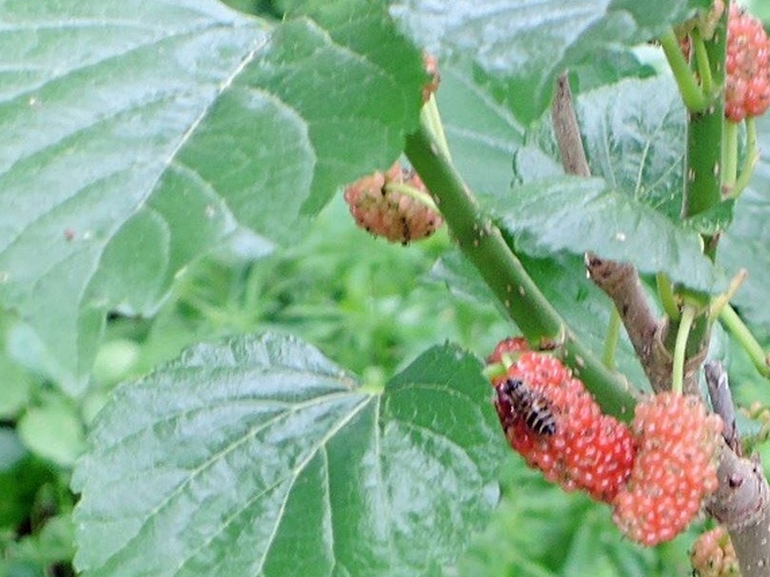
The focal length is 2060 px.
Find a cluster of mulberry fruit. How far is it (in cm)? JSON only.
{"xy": [608, 446], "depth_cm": 25.5}
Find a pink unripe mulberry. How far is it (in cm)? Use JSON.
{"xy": [560, 425], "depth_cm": 25.0}
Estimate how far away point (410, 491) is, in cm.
26.1
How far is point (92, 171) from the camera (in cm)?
21.5
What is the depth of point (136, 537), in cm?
25.9
